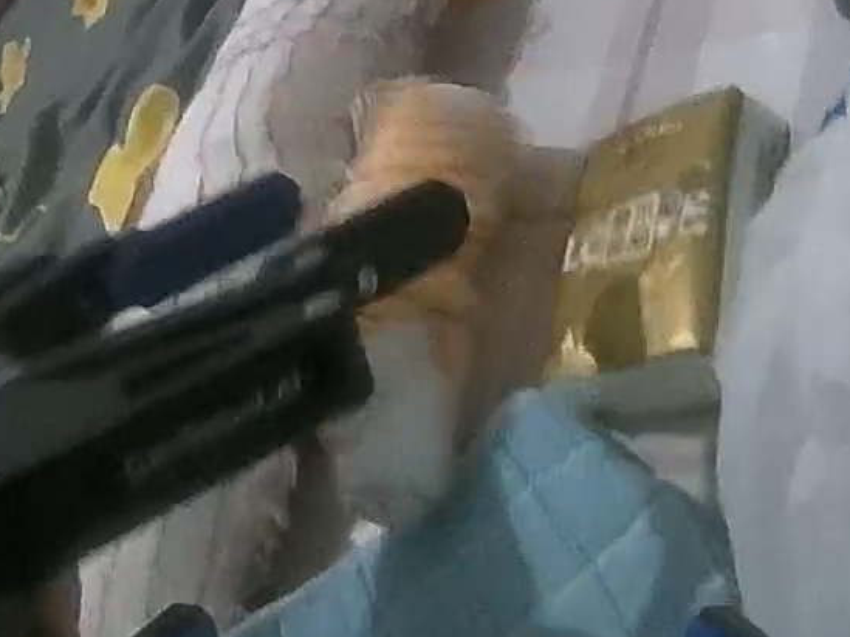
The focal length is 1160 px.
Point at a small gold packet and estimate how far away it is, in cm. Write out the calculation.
Pixel: (672, 192)
Edges: (614, 407), (702, 95)
Apparent size = √((702 − 614)² + (407 − 95)²) = 324 px
True size ≈ 8.1 cm
Depth = focal length × true size ÷ apparent size = 1160 × 8.1 ÷ 324 = 29.0 cm
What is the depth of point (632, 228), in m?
0.282
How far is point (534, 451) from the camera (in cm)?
28.9
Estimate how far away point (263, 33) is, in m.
0.384
